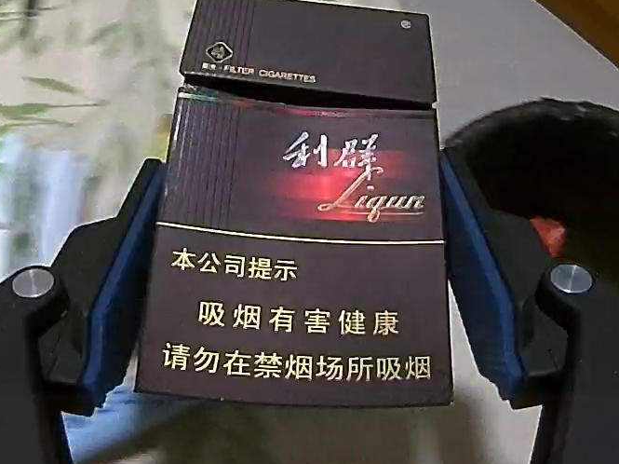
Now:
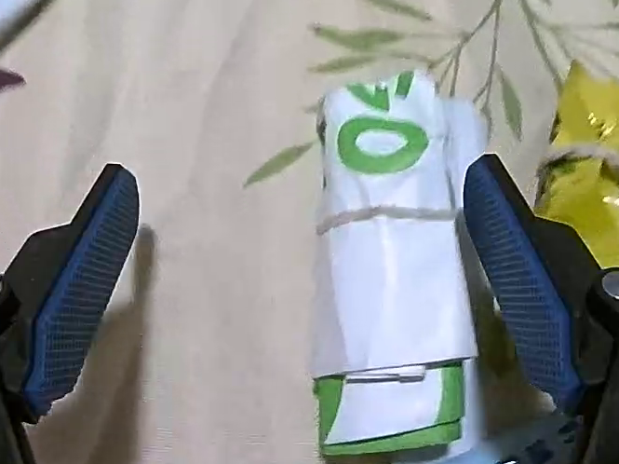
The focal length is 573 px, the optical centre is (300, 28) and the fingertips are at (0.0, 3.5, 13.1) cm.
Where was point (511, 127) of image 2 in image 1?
[121, 174]
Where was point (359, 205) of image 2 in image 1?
out of view
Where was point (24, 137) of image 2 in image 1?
out of view
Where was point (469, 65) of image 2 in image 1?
[99, 126]
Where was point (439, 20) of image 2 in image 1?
[86, 93]
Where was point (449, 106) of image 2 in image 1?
[40, 154]
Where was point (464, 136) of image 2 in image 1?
[48, 176]
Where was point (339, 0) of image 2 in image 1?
[12, 82]
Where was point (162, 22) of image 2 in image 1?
out of view
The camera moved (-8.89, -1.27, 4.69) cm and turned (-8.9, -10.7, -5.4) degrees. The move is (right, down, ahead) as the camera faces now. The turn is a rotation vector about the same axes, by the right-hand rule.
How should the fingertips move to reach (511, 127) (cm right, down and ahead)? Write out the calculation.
In image 1: (121, 174)
Lens distortion: too large to triangulate
Depth by eye ≈ 15.4 cm
Right of the camera ≈ 6.0 cm
Down from the camera ≈ 2.8 cm
Offset = (right, down, depth) - fingertips = (6.0, 2.8, 15.4) - (0.0, 3.5, 13.1) = (6.0, -0.7, 2.3) cm
Between the fingers? no
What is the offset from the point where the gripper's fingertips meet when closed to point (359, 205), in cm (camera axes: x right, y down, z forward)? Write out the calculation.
In image 1: out of view, so can't triangulate
Depth by eye ≈ 11.1 cm
Right of the camera = (x - centre x) * depth / focal length = (359 - 300) * 11.1 / 573 = 1.1 cm
Down from the camera = (y - centre y) * depth / focal length = (205 - 28) * 11.1 / 573 = 3.4 cm
Offset = (right, down, depth) - fingertips = (1.1, 3.4, 11.1) - (0.0, 3.5, 13.1) = (1.1, -0.1, -2.0) cm
Between the fingers? yes
